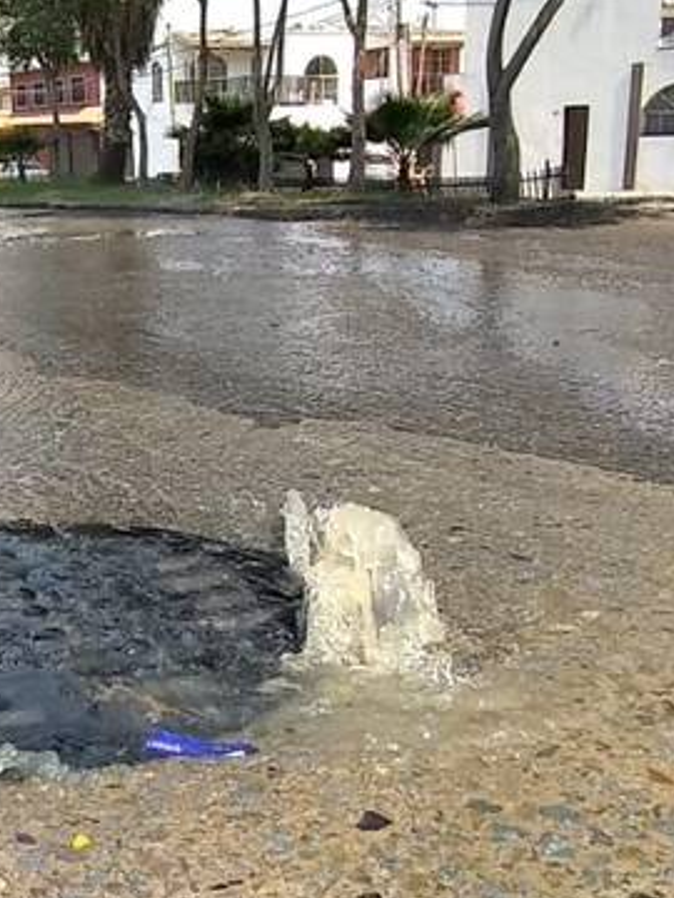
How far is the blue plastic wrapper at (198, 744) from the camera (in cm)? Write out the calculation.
Endpoints: (145, 737), (250, 755)
True span ~ 21.2 cm
Span in the image = sqrt((250 - 145)**2 + (755 - 737)**2) = 107 px
Focal length ~ 1200 px
Distance from the camera = focal length * true span / span in the image = 1200 * 21.2 / 107 = 237.8 cm
